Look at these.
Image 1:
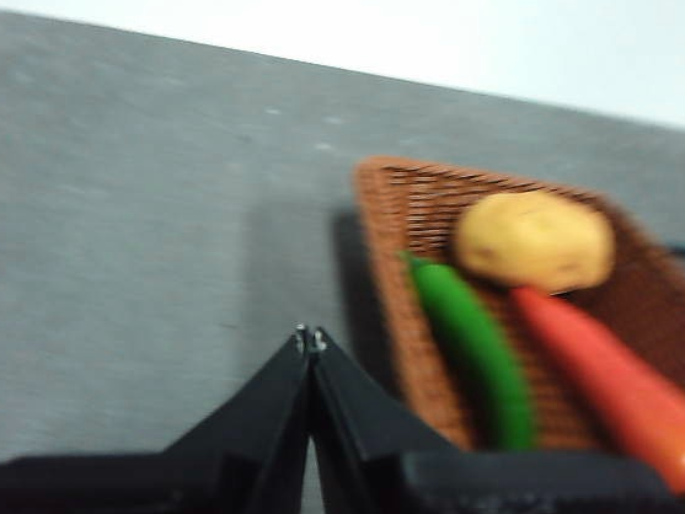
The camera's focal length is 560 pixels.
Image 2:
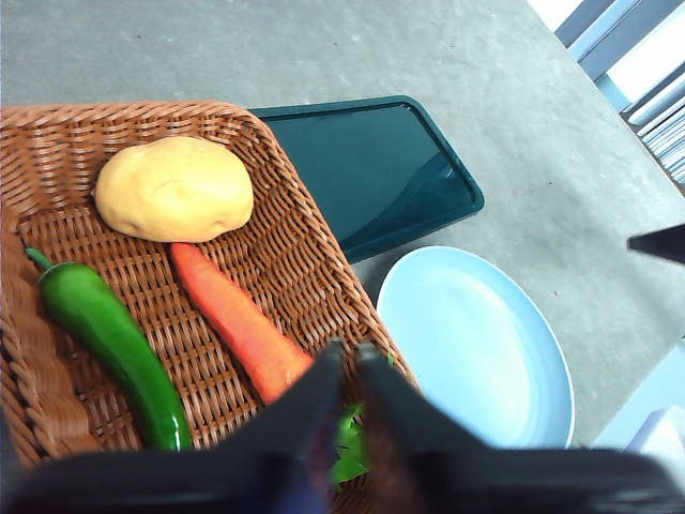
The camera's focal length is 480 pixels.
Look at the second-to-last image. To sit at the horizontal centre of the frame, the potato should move left.
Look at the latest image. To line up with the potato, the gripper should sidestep left.
